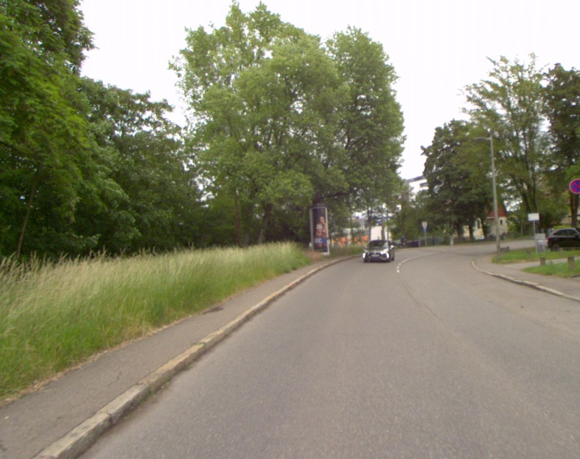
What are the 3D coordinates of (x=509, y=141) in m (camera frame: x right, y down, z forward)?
(18.11, -7.18, 35.09)

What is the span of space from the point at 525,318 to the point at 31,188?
1935cm

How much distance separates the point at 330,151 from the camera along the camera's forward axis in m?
31.3

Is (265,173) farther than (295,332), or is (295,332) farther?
(265,173)

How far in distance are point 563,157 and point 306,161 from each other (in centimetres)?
1991

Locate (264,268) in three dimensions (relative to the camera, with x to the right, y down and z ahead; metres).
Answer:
(-0.85, 1.52, 17.60)

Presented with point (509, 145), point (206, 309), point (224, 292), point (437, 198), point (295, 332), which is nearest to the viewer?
point (295, 332)

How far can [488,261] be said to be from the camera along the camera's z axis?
2509 centimetres

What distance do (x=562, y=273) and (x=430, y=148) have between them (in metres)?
48.0

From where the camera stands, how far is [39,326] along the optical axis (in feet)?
20.5

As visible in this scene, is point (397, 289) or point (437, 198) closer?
point (397, 289)

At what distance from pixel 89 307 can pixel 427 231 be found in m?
66.2

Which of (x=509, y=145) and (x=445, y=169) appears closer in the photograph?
(x=509, y=145)

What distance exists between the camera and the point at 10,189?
1928cm

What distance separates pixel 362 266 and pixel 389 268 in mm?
2157

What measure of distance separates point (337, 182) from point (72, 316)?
2480 cm

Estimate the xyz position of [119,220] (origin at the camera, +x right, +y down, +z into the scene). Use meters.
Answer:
(-8.37, -0.40, 23.98)

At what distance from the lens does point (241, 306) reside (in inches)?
448

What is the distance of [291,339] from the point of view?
303 inches

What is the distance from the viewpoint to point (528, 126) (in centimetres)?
3462

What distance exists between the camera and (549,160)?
36225 mm

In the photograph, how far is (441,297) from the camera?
11.5 metres

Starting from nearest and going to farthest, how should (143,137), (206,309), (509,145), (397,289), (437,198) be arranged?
1. (206,309)
2. (397,289)
3. (143,137)
4. (509,145)
5. (437,198)
